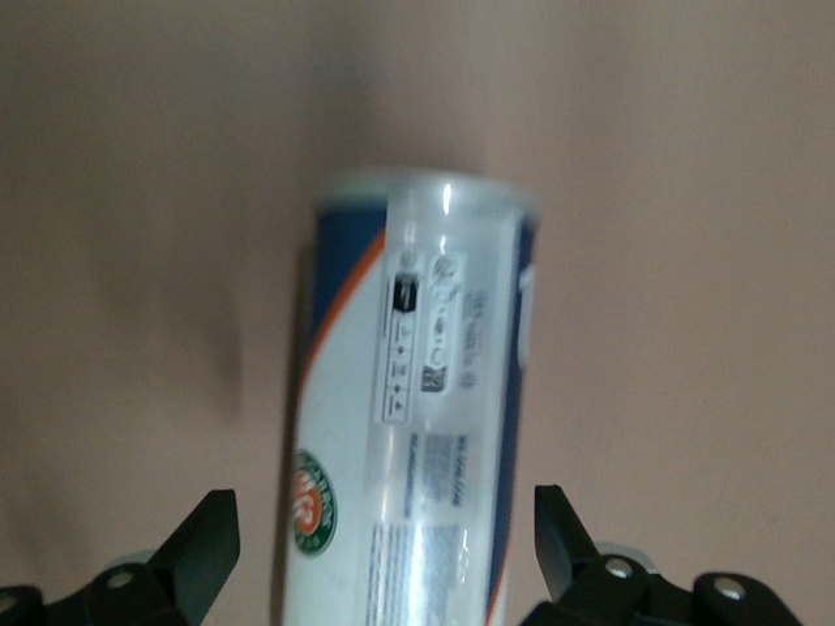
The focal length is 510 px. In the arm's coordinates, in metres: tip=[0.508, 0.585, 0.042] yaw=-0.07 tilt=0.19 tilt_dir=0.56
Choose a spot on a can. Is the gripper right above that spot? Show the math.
Can: at (407, 427)
Going straight down, the gripper lands at: (387, 498)
Offset right in the image ≈ 0.003 m
Offset up in the image ≈ 0.028 m
Image right, in the arm's axes = (cos(yaw), sin(yaw)) = (cos(-0.07), sin(-0.07)) = (0.998, -0.070)
Image up, in the arm's axes = (-sin(yaw), cos(yaw)) = (0.070, 0.998)
Move = offset right × image right + offset up × image up = 0.003 × (0.998, -0.070) + 0.028 × (0.070, 0.998) = (0.005, 0.028) m
New position = tip + move = (0.508, 0.585) + (0.005, 0.028) = (0.513, 0.613) m
Distance to move = √(0.005² + 0.028²) = 0.028 m
Lined up (within 0.02 m)? 0.028 ≥ 0.02, so no
